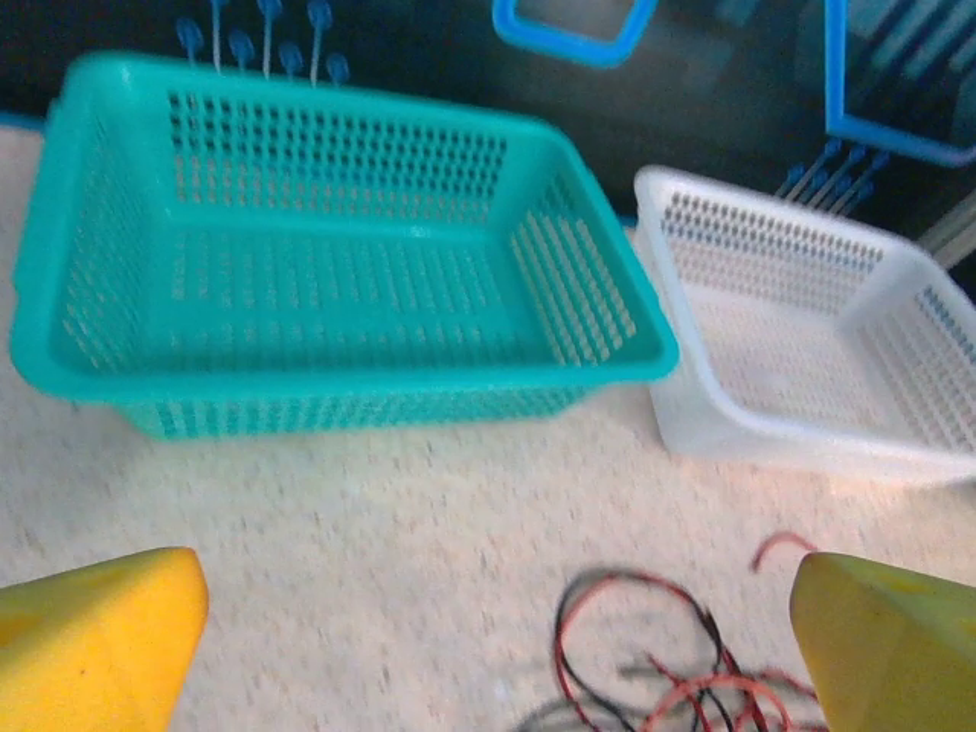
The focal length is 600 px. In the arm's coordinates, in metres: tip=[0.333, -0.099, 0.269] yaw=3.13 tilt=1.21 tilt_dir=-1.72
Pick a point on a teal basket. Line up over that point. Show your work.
Teal basket: pixel (349, 260)
Spot straight below the gripper: below the image
Gap right in the image ≈ -0.040 m
Gap up in the image ≈ 0.336 m
Image right, in the arm's axes = (cos(yaw), sin(yaw)) = (cos(3.13), sin(3.13)) = (-1.000, 0.012)
Image up, in the arm's axes = (-sin(yaw), cos(yaw)) = (-0.012, -1.000)
Move = gap right × image right + gap up × image up = -0.040 × (-1.000, 0.012) + 0.336 × (-0.012, -1.000) = (0.036, -0.336) m
New position = tip + move = (0.333, -0.099) + (0.036, -0.336) = (0.369, -0.435) m
Length of the move = √(0.036² + (-0.336)²) = 0.338 m
Lined up already (within 0.02 m)? 0.338 ≥ 0.02, so no
